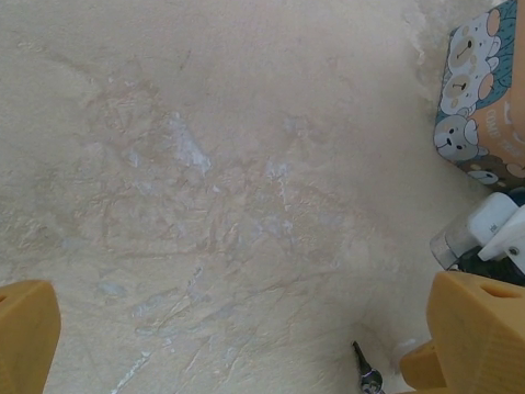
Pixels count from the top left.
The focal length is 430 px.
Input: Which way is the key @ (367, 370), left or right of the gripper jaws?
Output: right
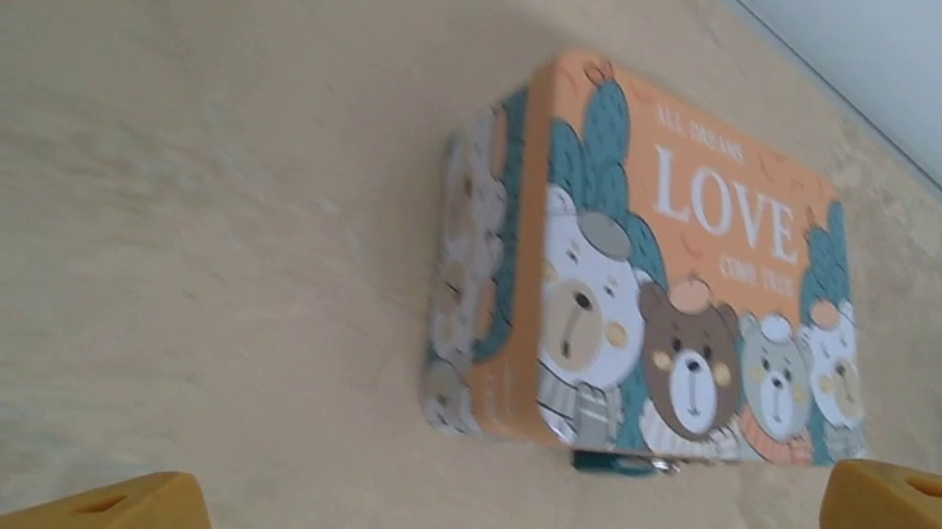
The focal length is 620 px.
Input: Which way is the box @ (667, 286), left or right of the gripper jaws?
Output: right
